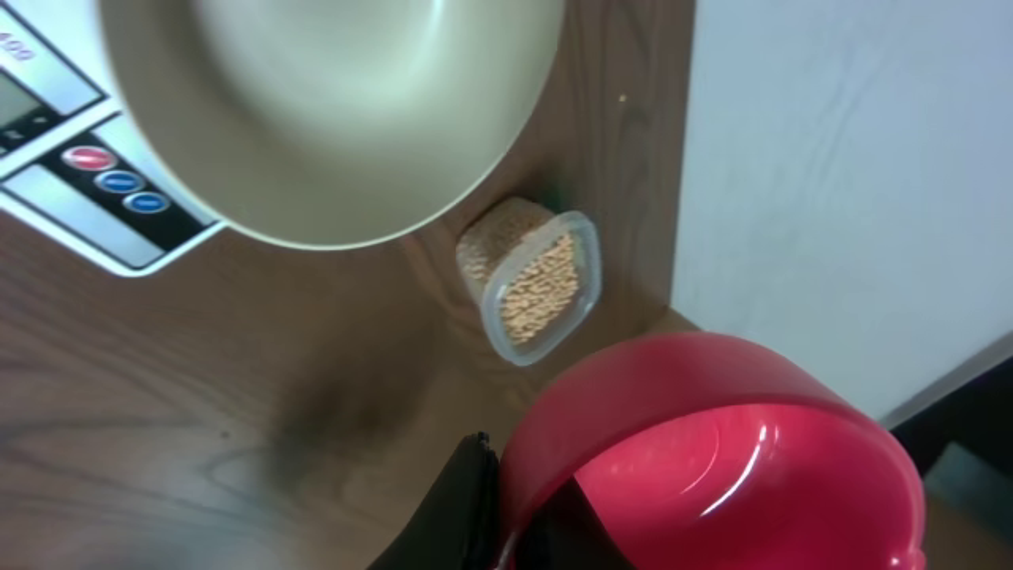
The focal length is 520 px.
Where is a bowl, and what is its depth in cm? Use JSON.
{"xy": [328, 111], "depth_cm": 24.0}
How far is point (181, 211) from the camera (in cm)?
24.5
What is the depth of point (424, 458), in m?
0.640
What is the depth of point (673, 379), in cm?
7.3
